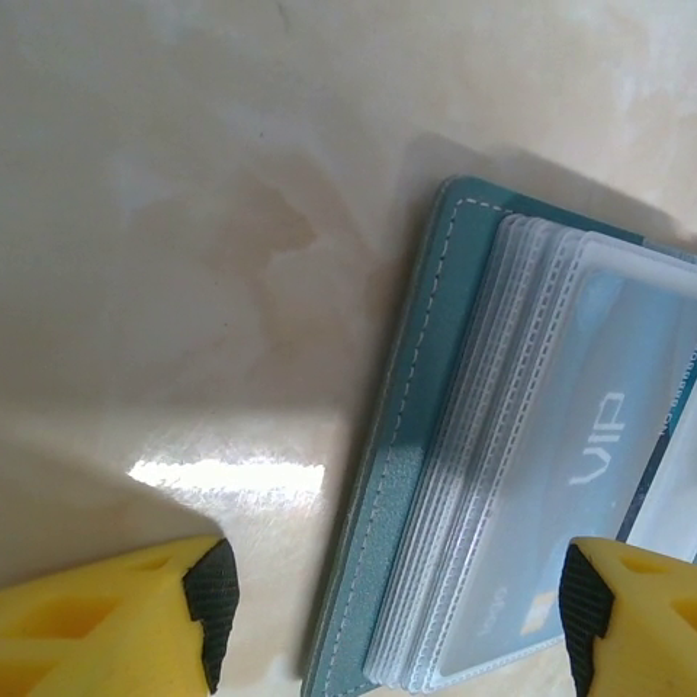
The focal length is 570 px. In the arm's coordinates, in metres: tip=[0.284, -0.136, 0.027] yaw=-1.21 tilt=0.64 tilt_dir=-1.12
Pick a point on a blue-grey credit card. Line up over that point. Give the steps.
Blue-grey credit card: at (590, 465)
Spot straight below the gripper: (366, 532)
Offset right in the picture: about 0.048 m
Offset up in the picture: about 0.001 m
Picture right, in the arm's axes = (cos(yaw), sin(yaw)) = (cos(-1.21), sin(-1.21)) = (0.353, -0.936)
Picture up, in the arm's axes = (-sin(yaw), cos(yaw)) = (0.936, 0.353)
Move = offset right * picture right + offset up * picture up = 0.048 * (0.353, -0.936) + 0.001 * (0.936, 0.353) = (0.018, -0.045) m
Target = tip + move = (0.284, -0.136) + (0.018, -0.045) = (0.302, -0.181) m
Distance to move = sqrt(0.018^2 + (-0.045)^2) = 0.048 m
Lined up before moving (within 0.02 m)? 0.048 >= 0.02, so no
